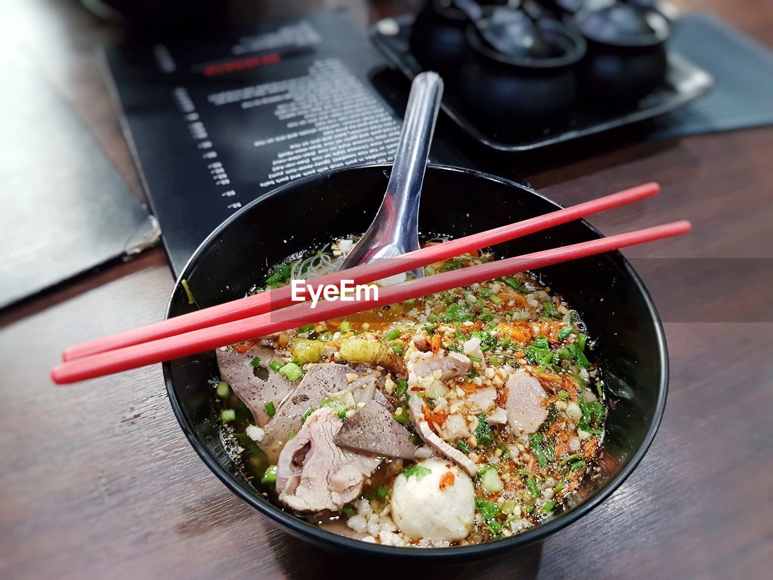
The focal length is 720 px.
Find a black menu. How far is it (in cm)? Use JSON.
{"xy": [250, 116], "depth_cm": 40.5}
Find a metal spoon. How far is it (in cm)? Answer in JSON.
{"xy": [403, 180], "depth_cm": 30.6}
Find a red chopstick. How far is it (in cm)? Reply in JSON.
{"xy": [343, 309], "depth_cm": 26.8}
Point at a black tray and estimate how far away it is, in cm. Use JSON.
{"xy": [565, 127], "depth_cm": 39.5}
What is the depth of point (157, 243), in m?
0.341
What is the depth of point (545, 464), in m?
0.262
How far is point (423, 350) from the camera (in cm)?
27.8
